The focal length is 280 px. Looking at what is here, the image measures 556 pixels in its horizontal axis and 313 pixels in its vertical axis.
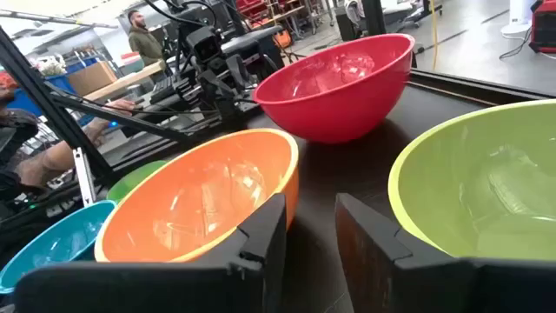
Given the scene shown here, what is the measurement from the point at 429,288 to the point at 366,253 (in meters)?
0.026

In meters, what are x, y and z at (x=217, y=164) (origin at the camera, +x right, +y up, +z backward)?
(-0.071, -0.008, -0.334)

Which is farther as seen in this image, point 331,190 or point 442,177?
point 331,190

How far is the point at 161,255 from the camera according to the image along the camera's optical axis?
0.268 metres

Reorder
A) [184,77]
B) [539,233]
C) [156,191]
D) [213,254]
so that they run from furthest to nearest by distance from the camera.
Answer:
[184,77] → [156,191] → [539,233] → [213,254]

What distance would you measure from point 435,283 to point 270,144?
0.831 feet

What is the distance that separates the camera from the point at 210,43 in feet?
1.711

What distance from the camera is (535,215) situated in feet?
0.673

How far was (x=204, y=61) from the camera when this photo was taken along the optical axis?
1.714 ft

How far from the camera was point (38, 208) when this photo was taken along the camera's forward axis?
21.98 inches

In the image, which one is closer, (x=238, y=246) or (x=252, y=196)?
(x=238, y=246)

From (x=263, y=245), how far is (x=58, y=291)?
0.039m

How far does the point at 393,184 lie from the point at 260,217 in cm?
11.2

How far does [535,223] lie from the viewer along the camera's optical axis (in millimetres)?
203

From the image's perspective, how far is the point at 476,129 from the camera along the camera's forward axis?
0.690 feet

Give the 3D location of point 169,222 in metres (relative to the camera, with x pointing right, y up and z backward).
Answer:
(-0.115, -0.069, -0.299)

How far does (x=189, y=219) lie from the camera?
12.26 inches

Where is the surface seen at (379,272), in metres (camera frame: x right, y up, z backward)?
(0.023, -0.027, -0.065)

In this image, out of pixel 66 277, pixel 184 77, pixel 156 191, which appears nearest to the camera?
pixel 66 277

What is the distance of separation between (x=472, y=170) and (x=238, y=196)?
224 mm

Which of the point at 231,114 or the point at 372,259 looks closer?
the point at 372,259

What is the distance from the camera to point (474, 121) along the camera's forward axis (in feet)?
0.685

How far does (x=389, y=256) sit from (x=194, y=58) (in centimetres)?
54.1
